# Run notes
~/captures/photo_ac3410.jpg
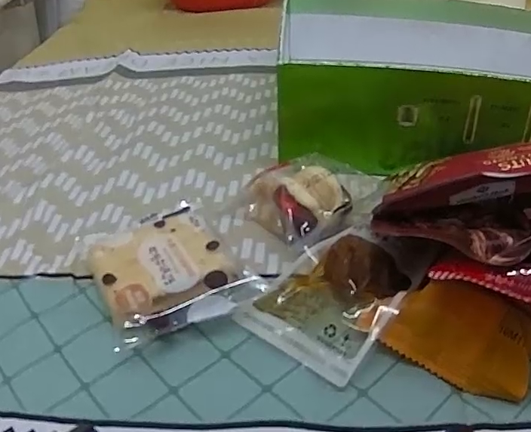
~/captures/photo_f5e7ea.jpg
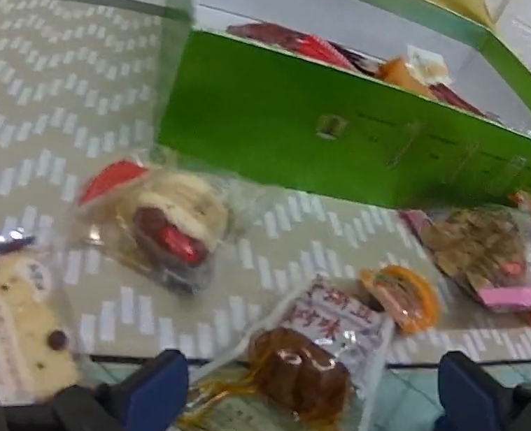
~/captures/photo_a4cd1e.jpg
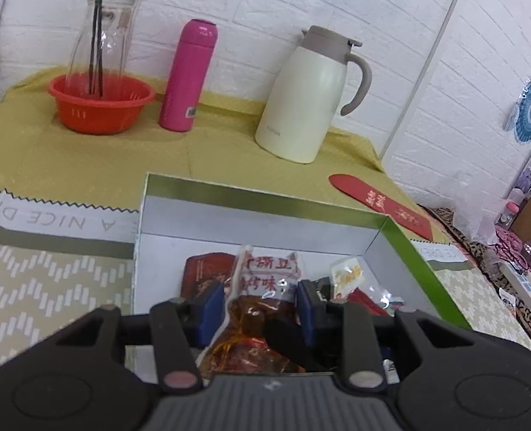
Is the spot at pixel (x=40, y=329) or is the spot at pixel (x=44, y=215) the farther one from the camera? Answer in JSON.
{"value": "spot at pixel (x=44, y=215)"}
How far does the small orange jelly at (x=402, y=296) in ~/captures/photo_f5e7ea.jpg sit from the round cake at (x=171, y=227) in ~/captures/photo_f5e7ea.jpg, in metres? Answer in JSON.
{"value_m": 0.098}
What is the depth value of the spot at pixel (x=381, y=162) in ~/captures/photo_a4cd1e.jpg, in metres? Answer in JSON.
{"value_m": 0.815}
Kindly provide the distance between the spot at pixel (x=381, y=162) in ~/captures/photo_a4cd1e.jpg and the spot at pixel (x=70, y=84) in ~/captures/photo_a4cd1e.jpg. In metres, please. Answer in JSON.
{"value_m": 0.751}
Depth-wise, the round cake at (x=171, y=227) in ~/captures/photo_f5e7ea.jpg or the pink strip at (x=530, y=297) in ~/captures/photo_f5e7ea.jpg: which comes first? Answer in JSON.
{"value": "round cake"}
